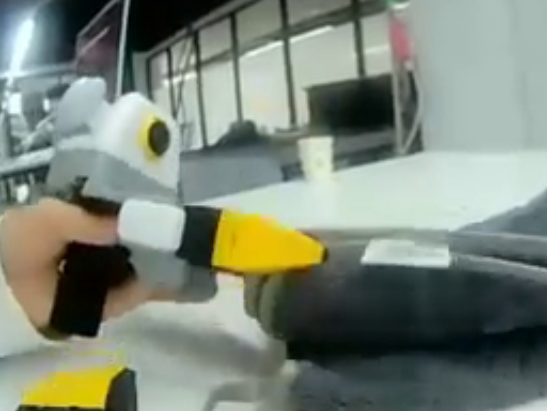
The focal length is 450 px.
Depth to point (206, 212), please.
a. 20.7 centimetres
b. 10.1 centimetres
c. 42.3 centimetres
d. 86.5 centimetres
a. 20.7 centimetres
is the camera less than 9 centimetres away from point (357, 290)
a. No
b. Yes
a. No
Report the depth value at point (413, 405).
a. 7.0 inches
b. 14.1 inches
a. 7.0 inches
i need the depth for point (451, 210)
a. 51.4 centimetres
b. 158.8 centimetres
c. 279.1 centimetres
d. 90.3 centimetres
a. 51.4 centimetres
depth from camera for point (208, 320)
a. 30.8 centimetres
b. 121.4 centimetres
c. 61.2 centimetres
a. 30.8 centimetres
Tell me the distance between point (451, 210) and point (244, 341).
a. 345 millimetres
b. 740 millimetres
a. 345 millimetres
